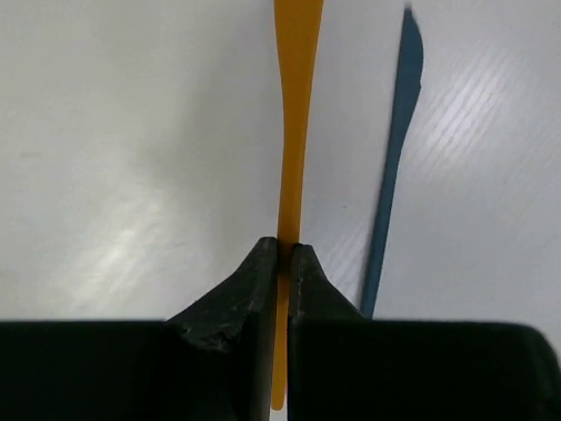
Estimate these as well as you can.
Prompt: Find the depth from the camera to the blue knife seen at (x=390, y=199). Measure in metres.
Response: 0.218

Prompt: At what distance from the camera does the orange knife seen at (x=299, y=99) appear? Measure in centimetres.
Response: 12.7

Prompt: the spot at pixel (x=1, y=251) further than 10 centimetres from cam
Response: yes

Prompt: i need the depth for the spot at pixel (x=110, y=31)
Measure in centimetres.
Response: 18.4

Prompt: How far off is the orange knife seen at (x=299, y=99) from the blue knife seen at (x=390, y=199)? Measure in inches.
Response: 4.3

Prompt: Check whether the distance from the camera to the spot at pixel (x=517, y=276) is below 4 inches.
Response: no

